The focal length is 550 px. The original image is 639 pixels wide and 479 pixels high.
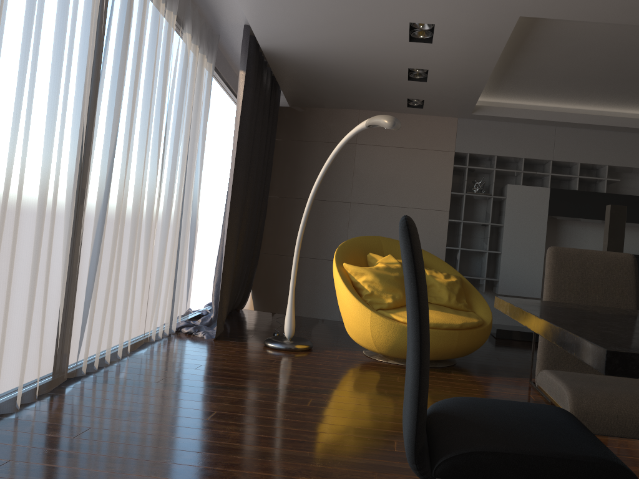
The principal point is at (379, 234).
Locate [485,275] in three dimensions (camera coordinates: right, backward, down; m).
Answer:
(1.22, -6.35, 0.48)

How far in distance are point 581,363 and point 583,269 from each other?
38 cm

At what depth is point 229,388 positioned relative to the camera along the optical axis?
3.16 metres

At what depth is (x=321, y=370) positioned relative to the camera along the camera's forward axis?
3846 mm

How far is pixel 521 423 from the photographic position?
135 cm

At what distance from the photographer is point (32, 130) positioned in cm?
243

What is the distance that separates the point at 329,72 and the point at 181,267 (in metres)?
2.24

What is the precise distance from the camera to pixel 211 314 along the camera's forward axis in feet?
16.3

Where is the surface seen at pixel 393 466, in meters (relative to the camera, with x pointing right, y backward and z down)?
(0.05, -2.25, 0.95)

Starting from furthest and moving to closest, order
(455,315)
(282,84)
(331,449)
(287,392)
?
(282,84)
(455,315)
(287,392)
(331,449)

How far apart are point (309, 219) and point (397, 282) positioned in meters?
2.41

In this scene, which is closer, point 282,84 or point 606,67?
point 606,67

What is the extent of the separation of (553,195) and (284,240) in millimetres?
3202

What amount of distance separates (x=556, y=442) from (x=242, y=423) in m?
1.78

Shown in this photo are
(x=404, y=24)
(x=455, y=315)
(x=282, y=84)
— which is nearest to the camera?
(x=404, y=24)

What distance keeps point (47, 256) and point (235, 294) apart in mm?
3023

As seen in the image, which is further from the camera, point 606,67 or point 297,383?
point 606,67

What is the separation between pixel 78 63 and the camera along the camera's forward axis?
8.85 feet

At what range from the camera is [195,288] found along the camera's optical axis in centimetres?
547

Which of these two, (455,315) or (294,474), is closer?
(294,474)

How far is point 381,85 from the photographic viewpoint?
5429mm

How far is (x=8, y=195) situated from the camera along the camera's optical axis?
2209 mm

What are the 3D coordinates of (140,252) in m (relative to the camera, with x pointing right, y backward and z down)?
(-1.65, -3.78, 0.13)
